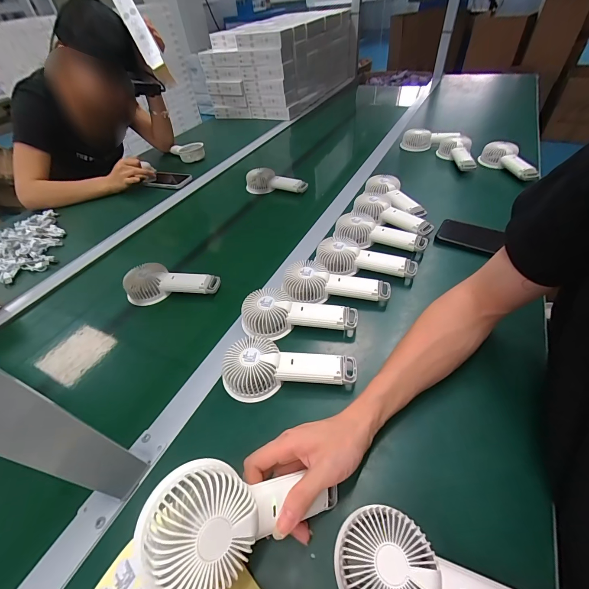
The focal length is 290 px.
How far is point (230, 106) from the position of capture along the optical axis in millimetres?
1344

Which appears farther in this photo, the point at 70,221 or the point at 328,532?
the point at 70,221

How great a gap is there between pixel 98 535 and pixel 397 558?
11.72 inches

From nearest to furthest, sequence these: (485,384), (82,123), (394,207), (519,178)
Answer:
1. (485,384)
2. (394,207)
3. (519,178)
4. (82,123)

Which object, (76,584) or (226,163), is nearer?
(76,584)

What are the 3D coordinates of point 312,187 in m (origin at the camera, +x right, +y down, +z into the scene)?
(0.102, -0.603, 1.658)

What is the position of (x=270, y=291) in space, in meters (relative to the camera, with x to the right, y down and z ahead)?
(-0.038, -0.005, 0.476)

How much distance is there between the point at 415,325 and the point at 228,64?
1405 mm

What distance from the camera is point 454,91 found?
1.370 m

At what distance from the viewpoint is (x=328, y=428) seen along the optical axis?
29.4 centimetres

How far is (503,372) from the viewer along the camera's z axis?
0.402m

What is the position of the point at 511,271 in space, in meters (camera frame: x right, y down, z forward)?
(0.242, -0.025, 0.328)

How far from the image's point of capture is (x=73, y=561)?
0.293 m

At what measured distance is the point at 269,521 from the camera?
247mm

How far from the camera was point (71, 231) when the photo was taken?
2.488ft

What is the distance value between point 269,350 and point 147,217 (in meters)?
0.583

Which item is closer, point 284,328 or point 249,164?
point 284,328

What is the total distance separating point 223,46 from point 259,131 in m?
0.347

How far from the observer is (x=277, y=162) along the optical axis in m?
1.242

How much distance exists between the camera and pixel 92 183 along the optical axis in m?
0.846

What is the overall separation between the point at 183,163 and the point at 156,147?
0.224 meters

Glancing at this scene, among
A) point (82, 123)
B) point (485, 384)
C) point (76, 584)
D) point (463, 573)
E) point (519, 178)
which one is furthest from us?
point (82, 123)

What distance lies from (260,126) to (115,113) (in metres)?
0.612
